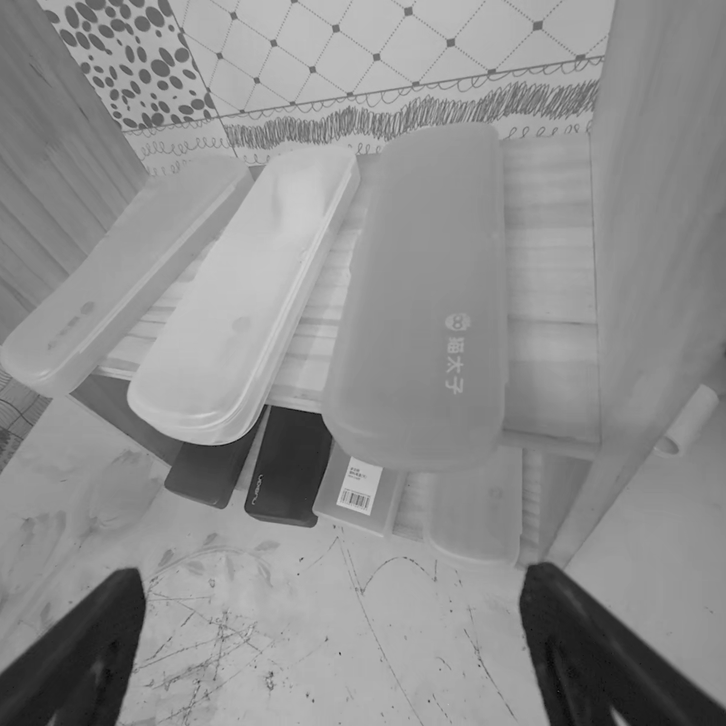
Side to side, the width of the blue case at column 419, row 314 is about 7.4 cm.
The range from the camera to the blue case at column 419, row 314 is 18.4 cm.
